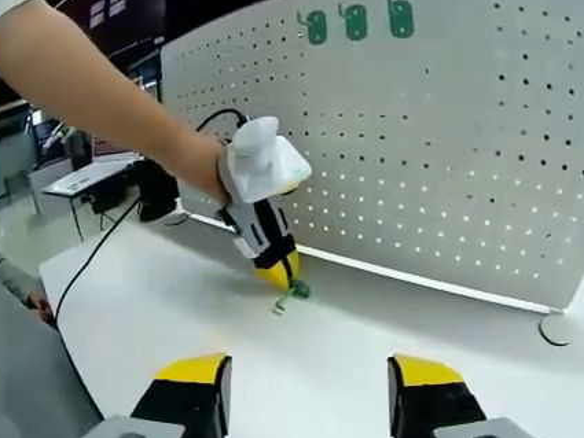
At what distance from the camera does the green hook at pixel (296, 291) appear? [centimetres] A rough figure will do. The depth is 35 cm.
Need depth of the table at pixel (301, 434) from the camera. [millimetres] Around 183 mm.
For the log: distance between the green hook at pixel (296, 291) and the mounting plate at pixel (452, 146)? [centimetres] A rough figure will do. Approximately 25 cm.
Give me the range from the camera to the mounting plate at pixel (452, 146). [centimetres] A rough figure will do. Close to 26 cm.
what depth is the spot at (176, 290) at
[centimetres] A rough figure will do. Looks like 38 cm.
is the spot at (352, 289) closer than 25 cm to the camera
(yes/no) No
